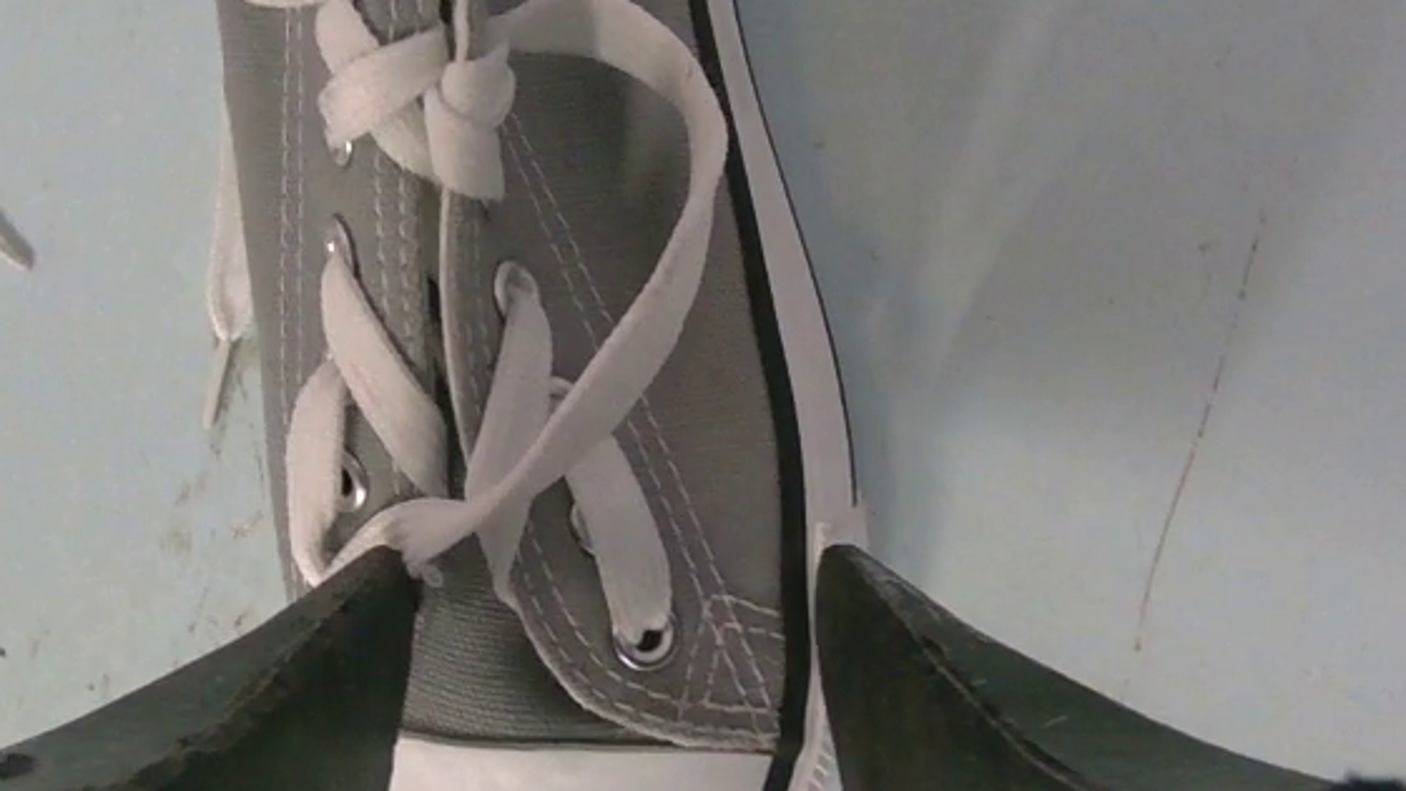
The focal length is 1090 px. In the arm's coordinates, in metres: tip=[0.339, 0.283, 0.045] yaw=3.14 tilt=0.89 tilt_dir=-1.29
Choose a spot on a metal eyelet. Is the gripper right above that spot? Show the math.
Metal eyelet: at (654, 646)
Spot straight below the gripper: (608, 565)
Gap right in the picture ≈ 0.008 m
Gap up in the picture ≈ -0.009 m
Picture right, in the arm's axes = (cos(yaw), sin(yaw)) = (cos(3.14), sin(3.14)) = (-1.000, 0.002)
Picture up, in the arm's axes = (-sin(yaw), cos(yaw)) = (-0.002, -1.000)
Move = gap right × picture right + gap up × picture up = 0.008 × (-1.000, 0.002) + (-0.009) × (-0.002, -1.000) = (-0.008, 0.009) m
New position = tip + move = (0.339, 0.283) + (-0.008, 0.009) = (0.331, 0.292) m
Length of the move = √((-0.008)² + 0.009²) = 0.012 m
Lined up (within 0.02 m)? 0.012 < 0.02, so yes
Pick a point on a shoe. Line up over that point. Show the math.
Shoe: at (513, 257)
Spot straight below the gripper: (608, 565)
Gap right in the picture ≈ -0.005 m
Gap up in the picture ≈ 0.041 m
Picture right, in the arm's axes = (cos(yaw), sin(yaw)) = (cos(3.14), sin(3.14)) = (-1.000, 0.002)
Picture up, in the arm's axes = (-sin(yaw), cos(yaw)) = (-0.002, -1.000)
Move = gap right × picture right + gap up × picture up = -0.005 × (-1.000, 0.002) + 0.041 × (-0.002, -1.000) = (0.005, -0.041) m
New position = tip + move = (0.339, 0.283) + (0.005, -0.041) = (0.344, 0.242) m
Length of the move = √(0.005² + (-0.041)²) = 0.041 m
Already lined up (within 0.02 m)? 0.041 ≥ 0.02, so no
